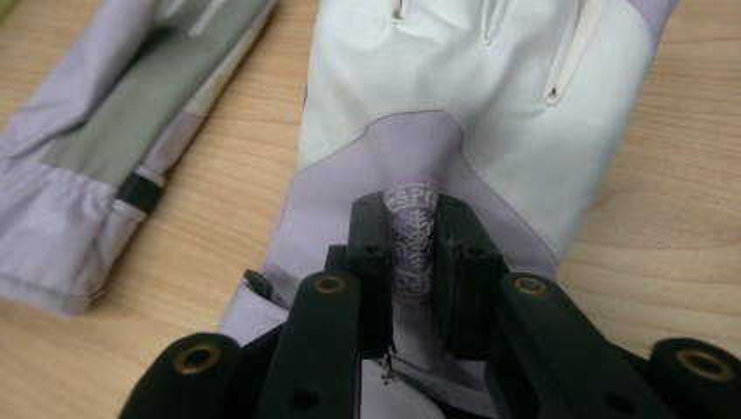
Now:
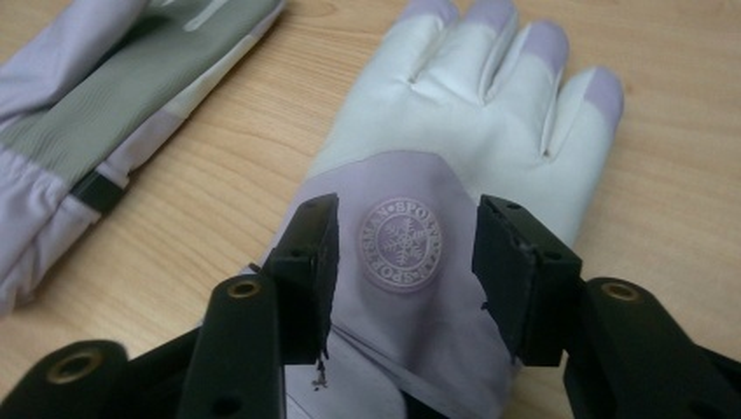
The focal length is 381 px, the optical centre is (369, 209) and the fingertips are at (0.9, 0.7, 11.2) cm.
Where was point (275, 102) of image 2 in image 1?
[283, 88]
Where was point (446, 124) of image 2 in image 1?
[446, 70]
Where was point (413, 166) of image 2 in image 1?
[414, 132]
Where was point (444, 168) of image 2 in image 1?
[451, 126]
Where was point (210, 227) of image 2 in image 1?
[247, 209]
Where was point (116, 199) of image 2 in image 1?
[156, 199]
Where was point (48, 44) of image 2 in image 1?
[70, 69]
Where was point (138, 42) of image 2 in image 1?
[150, 54]
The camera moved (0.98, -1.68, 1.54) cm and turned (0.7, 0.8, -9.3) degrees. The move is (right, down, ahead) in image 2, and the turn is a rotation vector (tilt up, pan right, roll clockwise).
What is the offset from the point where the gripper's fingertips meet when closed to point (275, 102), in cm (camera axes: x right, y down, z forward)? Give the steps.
Same point in image 1: (283, 88)
Lens distortion: small
Corrected for the turn = (283, 88) rotated by (-0.7, -0.8, 9.3) degrees = (298, 80)
Shift in x = 298 - 275 = 23 px
Pixels from centre = 298 - 369 = -71 px
Depth = (focal length · move right - pixels from centre · move ahead) / shift = (381 · 0.98 - (-71) · 1.54) / 23 = (373.38 - (-109.34)) / 23 = 482.72 / 23 = 21.0 cm
Right of the camera = (x - centre x) · depth / focal length = (275 - 369) · 21.0 / 381 = -5.2 cm
Down from the camera = (y - centre y) · depth / focal length = (102 - 209) · 21.0 / 381 = -5.9 cm
Offset = (right, down, depth) - fingertips = (-5.2, -5.9, 21.0) - (0.9, 0.7, 11.2) = (-6.1, -6.6, 9.8) cm
Would the fingertips close on that exact spot? no
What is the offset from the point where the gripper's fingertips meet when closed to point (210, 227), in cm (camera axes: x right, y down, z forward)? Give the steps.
Same point in image 1: (247, 209)
Lens distortion: small
Corrected for the turn = (247, 209) rotated by (-0.7, -0.8, 9.3) degrees = (242, 193)
Shift in y = 193 - 227 = -34 px
Pixels from centre = 193 - 209 = -16 px
Depth = (focal length · move down - pixels from centre · move ahead) / shift = (381 · (-1.68) - (-16) · 1.54) / (-34) = (-640.08 - (-24.64)) / (-34) = -615.44 / (-34) = 18.1 cm
Right of the camera = (x - centre x) · depth / focal length = (210 - 369) · 18.1 / 381 = -7.6 cm
Down from the camera = (y - centre y) · depth / focal length = (227 - 209) · 18.1 / 381 = 0.9 cm
Offset = (right, down, depth) - fingertips = (-7.6, 0.9, 18.1) - (0.9, 0.7, 11.2) = (-8.5, 0.2, 6.9) cm
Would the fingertips close on that exact spot? no
